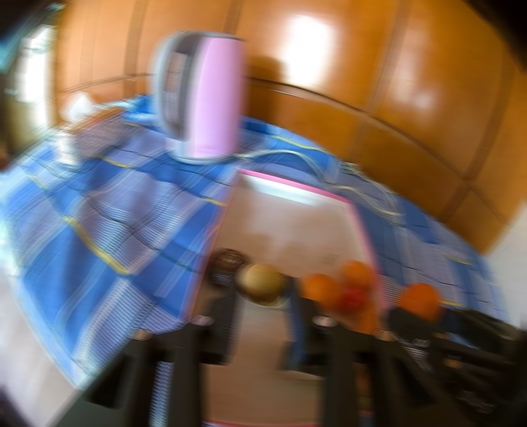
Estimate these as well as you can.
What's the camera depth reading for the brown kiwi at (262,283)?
0.109 m.

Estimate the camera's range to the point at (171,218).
0.233 m.

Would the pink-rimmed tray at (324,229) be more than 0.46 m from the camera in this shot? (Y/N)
N.

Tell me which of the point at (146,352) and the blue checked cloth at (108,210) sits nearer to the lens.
The point at (146,352).

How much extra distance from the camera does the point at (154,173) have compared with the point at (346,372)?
0.248 m.

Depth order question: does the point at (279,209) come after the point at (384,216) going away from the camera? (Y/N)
N.

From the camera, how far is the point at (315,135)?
0.457 m.

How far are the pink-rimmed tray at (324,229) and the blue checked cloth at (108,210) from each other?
0.305 m.

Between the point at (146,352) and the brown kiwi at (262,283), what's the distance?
0.070 m.

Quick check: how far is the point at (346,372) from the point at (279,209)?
0.251 m.

